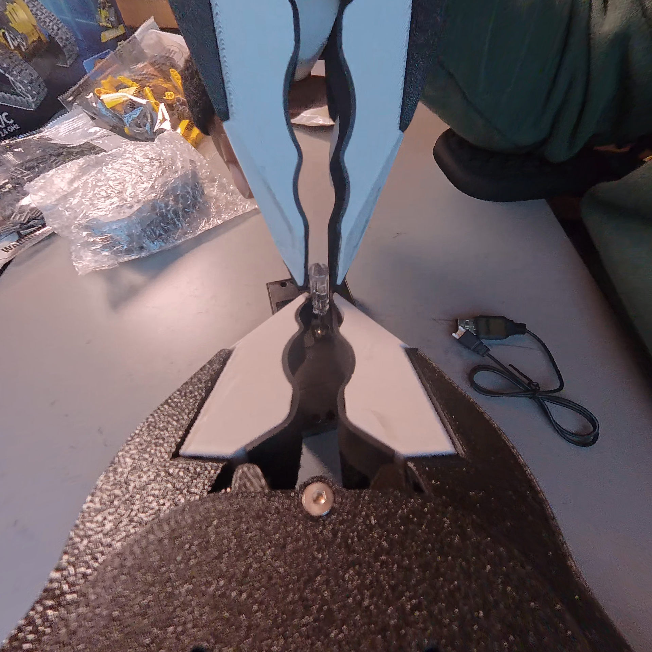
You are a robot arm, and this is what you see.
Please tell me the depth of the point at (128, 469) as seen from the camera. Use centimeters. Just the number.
6.0
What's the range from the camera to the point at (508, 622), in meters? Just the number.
0.039
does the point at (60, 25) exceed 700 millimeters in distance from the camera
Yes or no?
no
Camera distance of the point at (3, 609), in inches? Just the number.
4.9
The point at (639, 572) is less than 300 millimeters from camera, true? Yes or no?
yes
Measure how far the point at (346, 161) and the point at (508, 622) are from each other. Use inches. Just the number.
4.8
